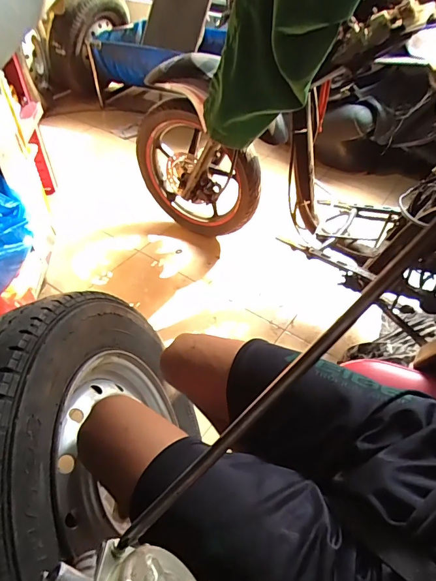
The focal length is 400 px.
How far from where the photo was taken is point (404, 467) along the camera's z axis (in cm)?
37.4

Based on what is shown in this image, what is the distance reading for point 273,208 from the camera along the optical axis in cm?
133.9

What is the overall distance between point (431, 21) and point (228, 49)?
1.391 feet

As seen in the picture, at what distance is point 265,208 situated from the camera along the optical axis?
1.347 m

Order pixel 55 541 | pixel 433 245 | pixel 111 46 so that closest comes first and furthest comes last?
1. pixel 55 541
2. pixel 433 245
3. pixel 111 46

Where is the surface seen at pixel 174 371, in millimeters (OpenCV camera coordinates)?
(-63, 118, 576)

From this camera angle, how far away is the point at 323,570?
34.2 centimetres

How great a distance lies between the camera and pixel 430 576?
0.312 metres

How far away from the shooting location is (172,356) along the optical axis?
58.2cm

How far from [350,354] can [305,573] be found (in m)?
0.815

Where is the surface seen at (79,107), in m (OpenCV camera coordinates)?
(-0.727, -0.964, 2.081)

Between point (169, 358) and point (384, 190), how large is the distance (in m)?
1.404

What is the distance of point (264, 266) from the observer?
1348 millimetres

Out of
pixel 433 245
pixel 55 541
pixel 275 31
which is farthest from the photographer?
pixel 433 245

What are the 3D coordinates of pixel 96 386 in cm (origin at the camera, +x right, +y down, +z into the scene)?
(-19.4, 15.3, 63.1)

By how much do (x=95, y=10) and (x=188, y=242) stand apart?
1323mm

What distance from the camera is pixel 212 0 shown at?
7.131 ft

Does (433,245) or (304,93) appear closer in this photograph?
(304,93)

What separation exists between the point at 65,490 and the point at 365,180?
1638mm

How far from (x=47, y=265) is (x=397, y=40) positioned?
1.067 m

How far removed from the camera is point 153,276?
4.197ft

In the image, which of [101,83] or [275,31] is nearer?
[275,31]

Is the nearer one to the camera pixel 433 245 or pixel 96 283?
pixel 433 245
